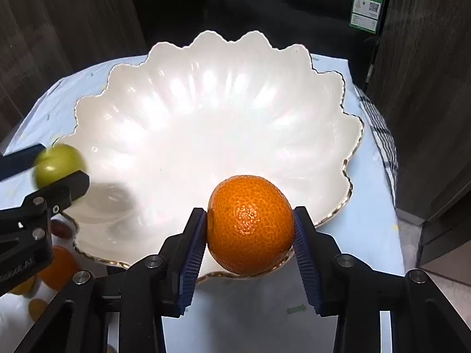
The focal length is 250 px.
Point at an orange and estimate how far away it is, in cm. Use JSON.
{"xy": [250, 226], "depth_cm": 9.6}
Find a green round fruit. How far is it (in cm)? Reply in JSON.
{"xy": [56, 162], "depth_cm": 13.2}
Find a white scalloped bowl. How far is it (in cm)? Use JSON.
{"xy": [209, 111], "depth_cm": 29.1}
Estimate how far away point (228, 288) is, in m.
0.174
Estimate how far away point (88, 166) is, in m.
0.218
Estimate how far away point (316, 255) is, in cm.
7.8
